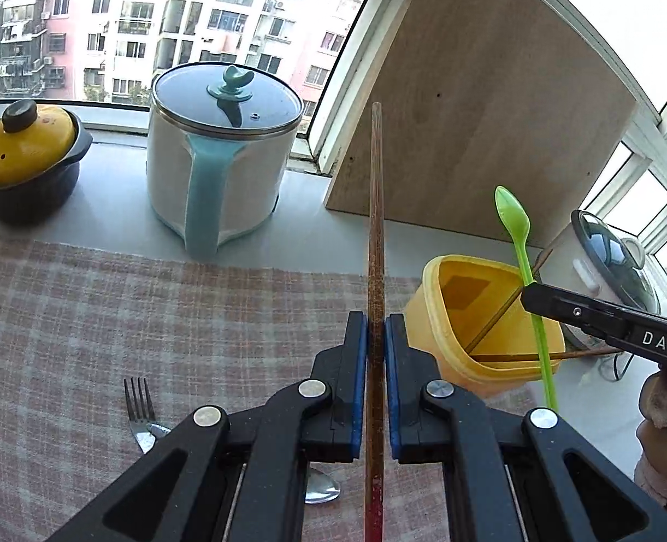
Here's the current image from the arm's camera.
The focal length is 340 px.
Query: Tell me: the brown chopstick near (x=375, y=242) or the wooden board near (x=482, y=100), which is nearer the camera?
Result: the brown chopstick
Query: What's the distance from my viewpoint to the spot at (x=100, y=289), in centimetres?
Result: 28.1 cm
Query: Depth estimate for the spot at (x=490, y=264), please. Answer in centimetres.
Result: 29.2 cm
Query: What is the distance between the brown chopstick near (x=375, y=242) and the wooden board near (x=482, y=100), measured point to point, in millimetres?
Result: 377 mm
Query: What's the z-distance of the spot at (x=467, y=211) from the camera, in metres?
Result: 0.533 m
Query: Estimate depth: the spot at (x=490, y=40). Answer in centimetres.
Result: 32.4 cm
